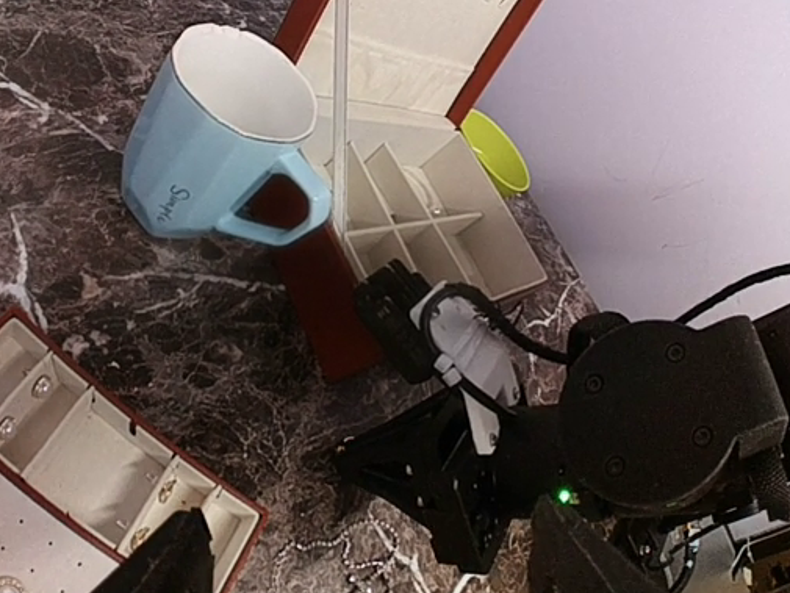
Operator: On which side of the blue mug, right or left as the camera sees it, should a brace go so it doesn't tip when the gripper pulls it sideways?
Robot: right
Operator: Is 'go right' good advice for getting the gripper to the blue mug, judging by the camera view?
Robot: no
